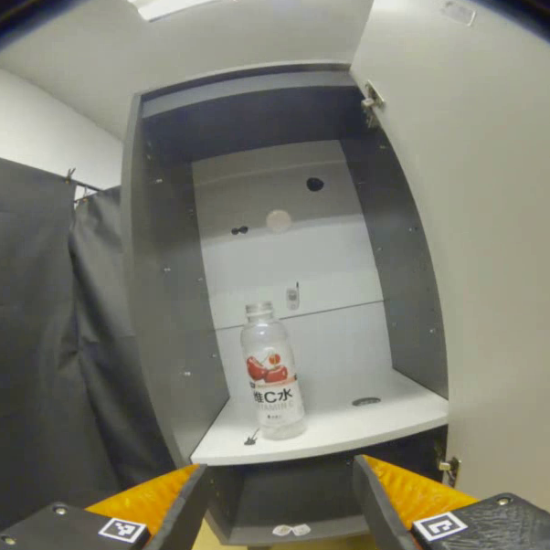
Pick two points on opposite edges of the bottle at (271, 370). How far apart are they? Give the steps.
Physical size ~ 6.2 cm
Edges: (248, 375), (295, 365)
Size in the image = sqrt((295 - 248)**2 + (375 - 365)**2) = 48 px
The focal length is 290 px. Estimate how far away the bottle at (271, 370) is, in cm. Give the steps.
Depth = focal length * physical size / size in the image = 290 * 6.2 / 48 = 37.5 cm
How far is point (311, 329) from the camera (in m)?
0.613
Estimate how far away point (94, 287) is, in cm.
100.2
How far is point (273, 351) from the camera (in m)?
0.368
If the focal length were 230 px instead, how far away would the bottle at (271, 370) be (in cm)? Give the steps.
Depth = focal length * physical size / size in the image = 230 * 6.2 / 48 = 29.7 cm
